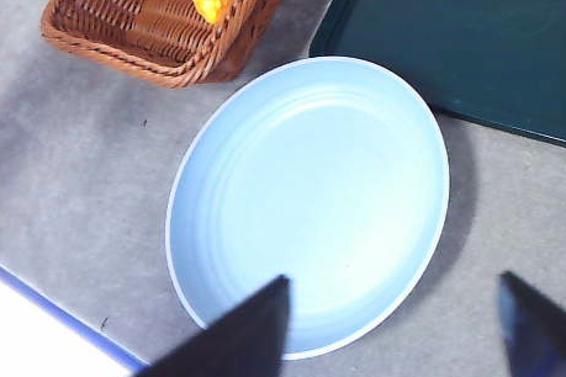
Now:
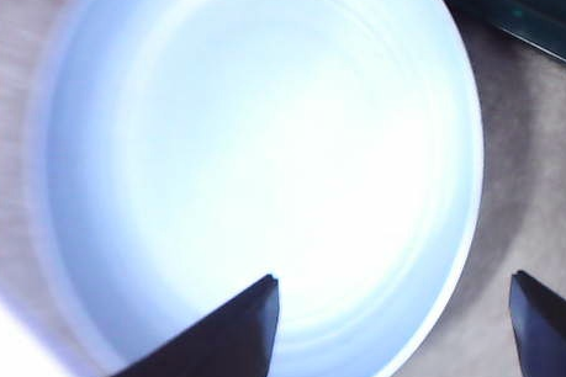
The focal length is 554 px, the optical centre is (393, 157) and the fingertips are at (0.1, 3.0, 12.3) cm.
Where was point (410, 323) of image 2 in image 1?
[406, 280]
